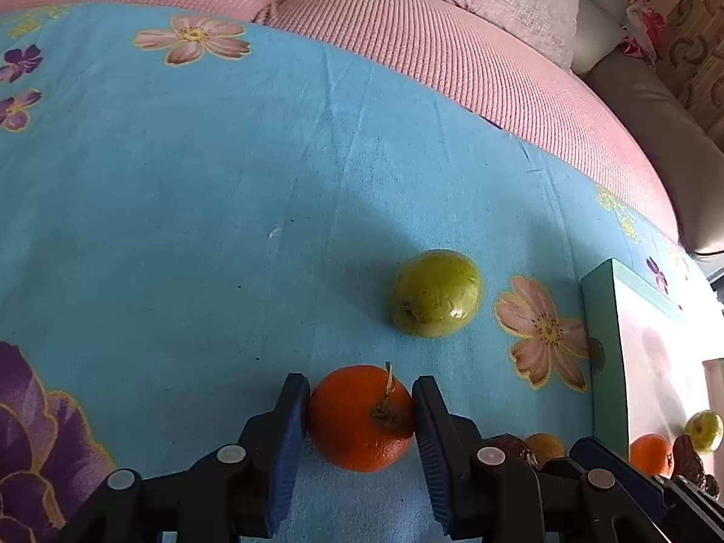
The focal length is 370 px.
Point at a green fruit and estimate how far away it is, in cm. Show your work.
Pixel: (435, 294)
Opposite edges: (393, 286), (481, 301)
Size in the image = √((481 - 393)² + (301 - 286)²) = 89 px
Real size ≈ 3.8 cm
Depth = focal length · real size / size in the image = 370 · 3.8 / 89 = 15.8 cm
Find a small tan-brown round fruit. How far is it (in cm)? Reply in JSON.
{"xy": [547, 446], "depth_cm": 13.6}
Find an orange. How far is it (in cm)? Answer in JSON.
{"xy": [361, 413], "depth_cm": 11.0}
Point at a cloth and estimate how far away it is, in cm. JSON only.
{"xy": [107, 240], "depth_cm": 12.9}
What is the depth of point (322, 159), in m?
0.194
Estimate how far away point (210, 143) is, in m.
0.171
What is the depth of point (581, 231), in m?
0.271
